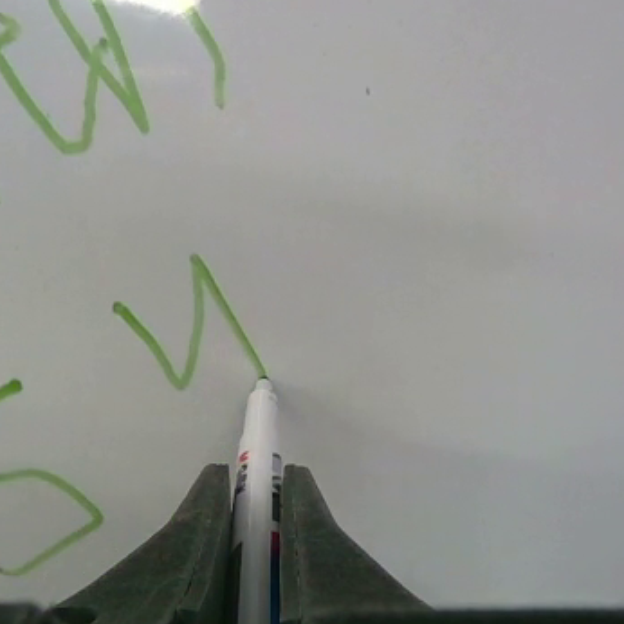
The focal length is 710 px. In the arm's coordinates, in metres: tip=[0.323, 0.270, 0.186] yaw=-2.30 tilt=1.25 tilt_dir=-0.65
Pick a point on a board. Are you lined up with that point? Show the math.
Board: pixel (522, 215)
Where the gripper would land, going straight down: (263, 485)
Error right in the picture ≈ 0.063 m
Error up in the picture ≈ 0.072 m
Picture right, in the arm's axes = (cos(yaw), sin(yaw)) = (cos(-2.30), sin(-2.30)) = (-0.666, -0.746)
Picture up, in the arm's axes = (-sin(yaw), cos(yaw)) = (0.746, -0.666)
Move = error right · picture right + error up · picture up = 0.063 · (-0.666, -0.746) + 0.072 · (0.746, -0.666) = (0.012, -0.095) m
Target = tip + move = (0.323, 0.270) + (0.012, -0.095) = (0.335, 0.175) m
Length of the move = √(0.012² + (-0.095)²) = 0.096 m
Lined up (within 0.02 m)? 0.096 ≥ 0.02, so no
